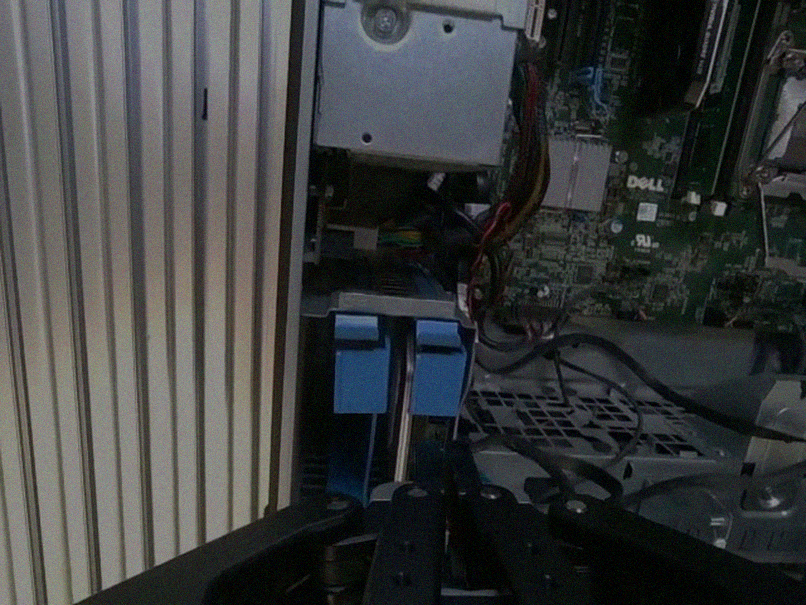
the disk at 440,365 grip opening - 0.020 m
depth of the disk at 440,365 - 0.195 m
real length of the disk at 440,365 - 0.039 m
